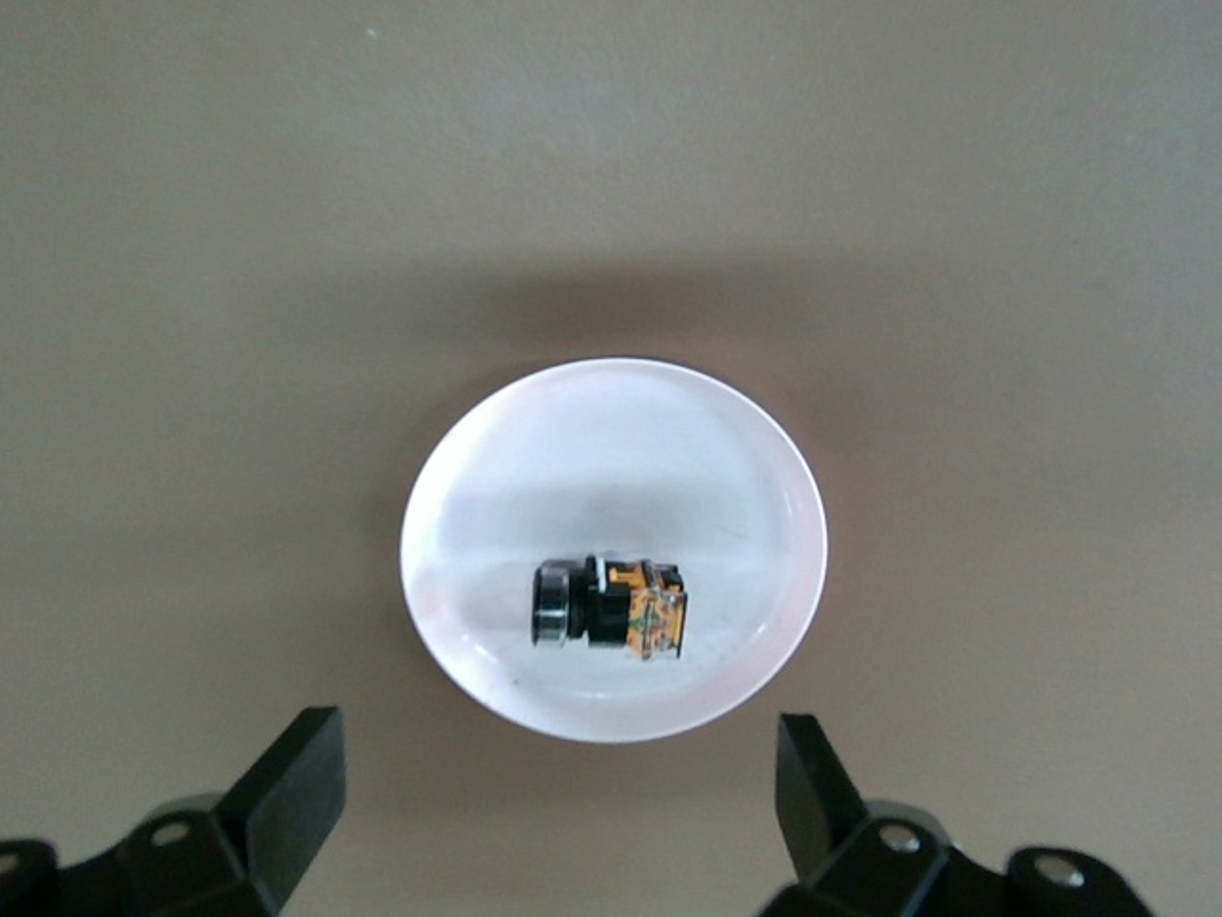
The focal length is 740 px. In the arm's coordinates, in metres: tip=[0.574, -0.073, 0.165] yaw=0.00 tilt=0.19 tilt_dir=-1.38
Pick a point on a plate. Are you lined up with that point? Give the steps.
Plate: pixel (631, 459)
Going straight down, the gripper lands at: (572, 481)
Error right in the image ≈ 0.026 m
Error up in the image ≈ 0.009 m
Image right, in the arm's axes = (cos(yaw), sin(yaw)) = (cos(0.00), sin(0.00)) = (1.000, 0.000)
Image up, in the arm's axes = (-sin(yaw), cos(yaw)) = (0.000, 1.000)
Move = error right × image right + error up × image up = 0.026 × (1.000, 0.000) + 0.009 × (0.000, 1.000) = (0.026, 0.009) m
New position = tip + move = (0.574, -0.073) + (0.026, 0.009) = (0.600, -0.064) m
Distance to move = √(0.026² + 0.009²) = 0.028 m
Lined up (within 0.02 m)? 0.028 ≥ 0.02, so no
